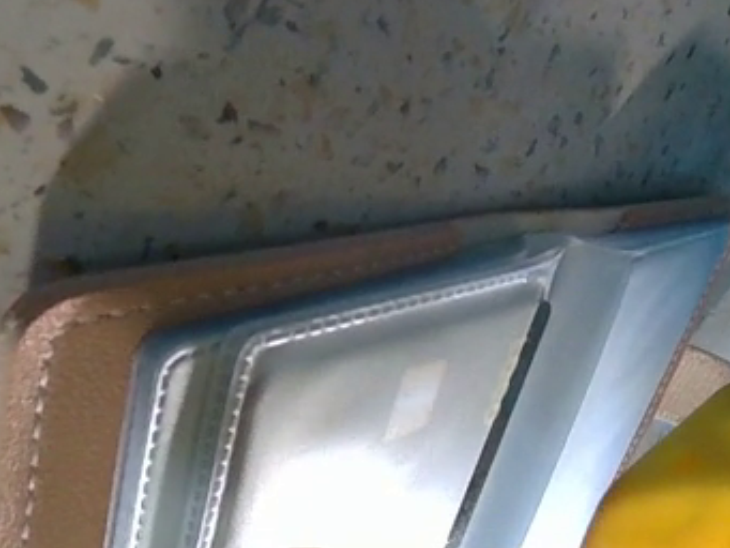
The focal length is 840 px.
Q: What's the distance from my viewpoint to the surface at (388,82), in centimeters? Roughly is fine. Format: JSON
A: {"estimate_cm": 9}
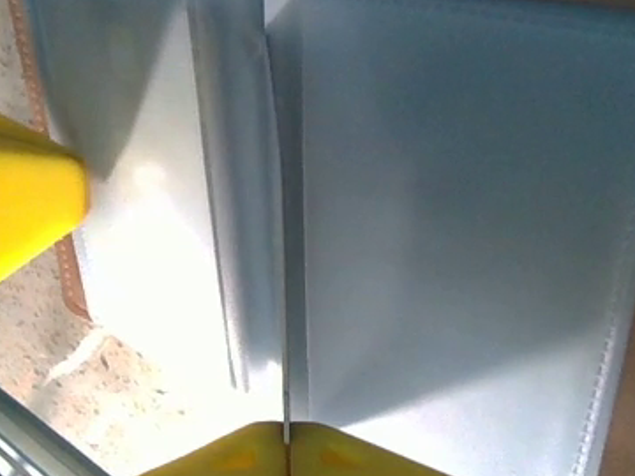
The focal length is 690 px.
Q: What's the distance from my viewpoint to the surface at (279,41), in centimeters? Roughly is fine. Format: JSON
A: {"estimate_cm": 12}
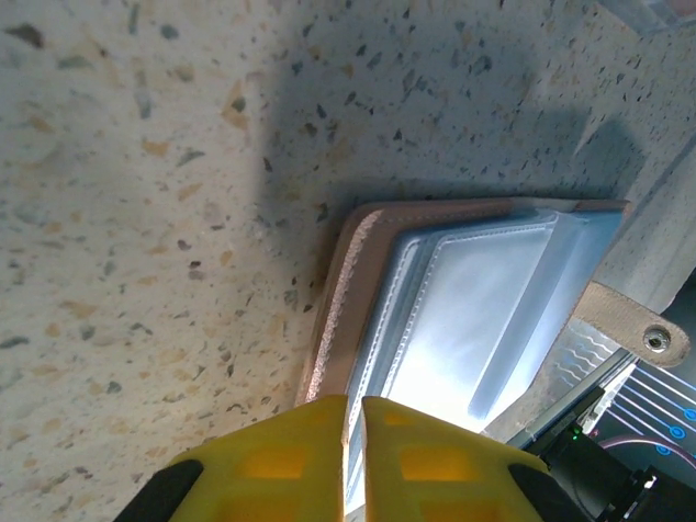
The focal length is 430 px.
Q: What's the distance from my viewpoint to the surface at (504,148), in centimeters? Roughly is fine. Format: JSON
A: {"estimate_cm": 11}
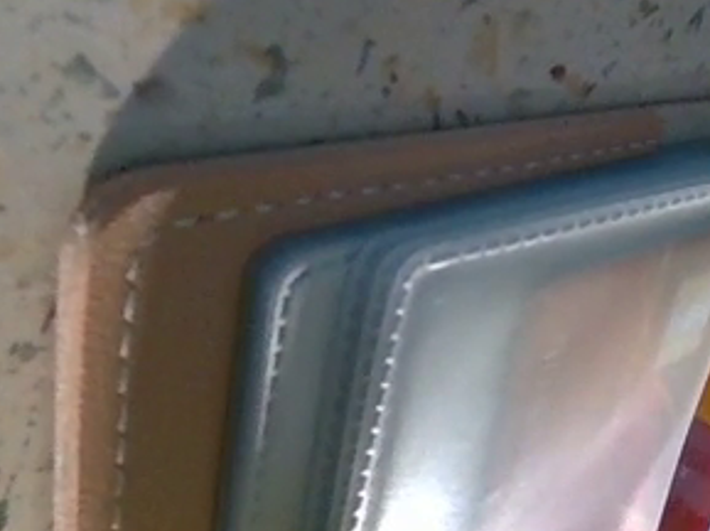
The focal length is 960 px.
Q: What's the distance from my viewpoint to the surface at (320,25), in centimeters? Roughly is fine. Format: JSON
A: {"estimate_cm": 6}
